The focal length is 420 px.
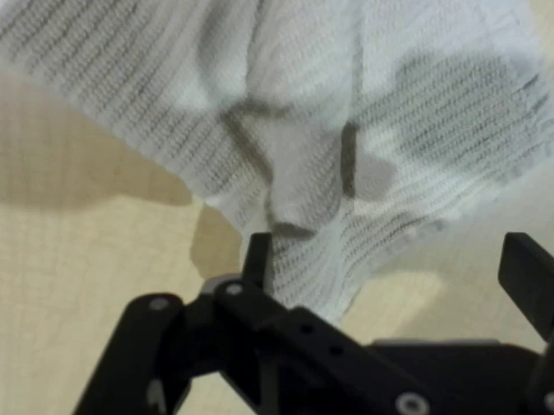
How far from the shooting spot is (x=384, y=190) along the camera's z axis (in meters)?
0.21

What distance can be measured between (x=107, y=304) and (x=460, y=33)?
0.701 ft

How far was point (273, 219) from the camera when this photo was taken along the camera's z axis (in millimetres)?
191

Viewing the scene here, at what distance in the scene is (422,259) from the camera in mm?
232

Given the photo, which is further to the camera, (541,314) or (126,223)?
(126,223)

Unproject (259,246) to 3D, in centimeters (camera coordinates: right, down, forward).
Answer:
(-0.6, 1.4, 14.6)

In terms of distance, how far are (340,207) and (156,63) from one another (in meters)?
0.10

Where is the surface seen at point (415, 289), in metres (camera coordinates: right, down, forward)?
(0.080, 0.047, 0.239)

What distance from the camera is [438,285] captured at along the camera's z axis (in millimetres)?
240

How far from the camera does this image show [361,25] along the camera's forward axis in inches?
6.98

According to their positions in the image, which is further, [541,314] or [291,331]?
[541,314]

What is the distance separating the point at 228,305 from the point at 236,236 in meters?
0.10

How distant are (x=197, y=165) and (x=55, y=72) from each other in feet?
0.21

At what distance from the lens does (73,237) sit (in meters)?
0.21

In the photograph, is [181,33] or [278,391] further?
[181,33]

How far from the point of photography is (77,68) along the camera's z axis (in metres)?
0.18

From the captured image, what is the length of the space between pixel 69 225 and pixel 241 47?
0.11m

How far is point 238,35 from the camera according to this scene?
0.576 feet

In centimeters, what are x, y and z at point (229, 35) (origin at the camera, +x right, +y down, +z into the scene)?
(-1.9, -7.0, 17.5)

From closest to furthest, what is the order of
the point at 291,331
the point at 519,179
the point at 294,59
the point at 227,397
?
the point at 291,331 < the point at 294,59 < the point at 519,179 < the point at 227,397

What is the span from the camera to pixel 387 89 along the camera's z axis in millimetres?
190

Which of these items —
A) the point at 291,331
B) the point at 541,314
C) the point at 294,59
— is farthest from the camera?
the point at 294,59

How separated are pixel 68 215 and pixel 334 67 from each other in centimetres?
13.7
